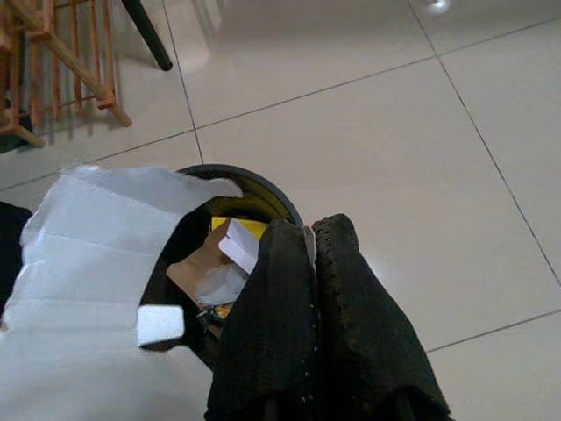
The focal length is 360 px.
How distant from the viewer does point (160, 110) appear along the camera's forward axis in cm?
79.6

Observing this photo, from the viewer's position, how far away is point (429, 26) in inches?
30.76

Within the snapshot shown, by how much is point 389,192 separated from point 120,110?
574 mm

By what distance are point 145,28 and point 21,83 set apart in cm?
35.5

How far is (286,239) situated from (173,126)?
2.505 feet

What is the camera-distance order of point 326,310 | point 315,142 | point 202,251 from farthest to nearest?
point 315,142
point 202,251
point 326,310

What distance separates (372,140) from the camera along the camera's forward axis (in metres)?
0.72

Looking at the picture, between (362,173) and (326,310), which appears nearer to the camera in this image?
(326,310)

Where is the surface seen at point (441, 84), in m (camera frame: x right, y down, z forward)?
(0.340, -0.258, 0.737)

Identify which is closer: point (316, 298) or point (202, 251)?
point (316, 298)

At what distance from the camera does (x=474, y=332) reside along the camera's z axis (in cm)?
59.5

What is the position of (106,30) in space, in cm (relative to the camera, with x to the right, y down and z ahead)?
(-40.4, -41.3, 81.9)

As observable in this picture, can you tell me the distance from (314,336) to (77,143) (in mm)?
885

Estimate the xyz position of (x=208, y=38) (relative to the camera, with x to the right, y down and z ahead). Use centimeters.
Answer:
(-17.1, -40.4, 84.0)

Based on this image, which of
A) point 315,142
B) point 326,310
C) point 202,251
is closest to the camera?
point 326,310

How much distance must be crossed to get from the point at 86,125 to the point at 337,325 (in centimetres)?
89.4

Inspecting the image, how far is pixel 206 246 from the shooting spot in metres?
0.56

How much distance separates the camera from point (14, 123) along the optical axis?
0.71 m

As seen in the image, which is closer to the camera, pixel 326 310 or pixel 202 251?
pixel 326 310

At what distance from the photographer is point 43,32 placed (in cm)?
51.2

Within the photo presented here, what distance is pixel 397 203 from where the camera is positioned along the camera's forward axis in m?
0.68

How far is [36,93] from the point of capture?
80.2 centimetres

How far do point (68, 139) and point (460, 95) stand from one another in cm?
86.1
